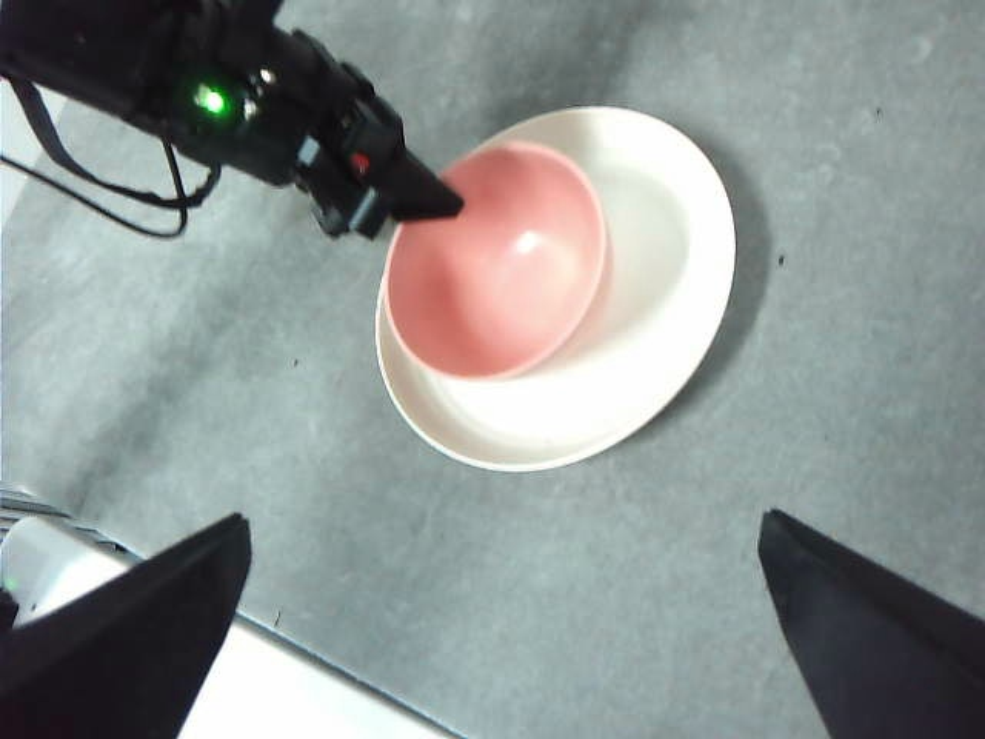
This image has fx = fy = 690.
- sideways offset of the plate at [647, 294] from fingertips (centimeters; positive means left): -7.1
- the bowl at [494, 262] sideways distance from gripper (centimeters; positive means left): 0.6
- the plate approach depth from the gripper tips (centimeters): 23.3
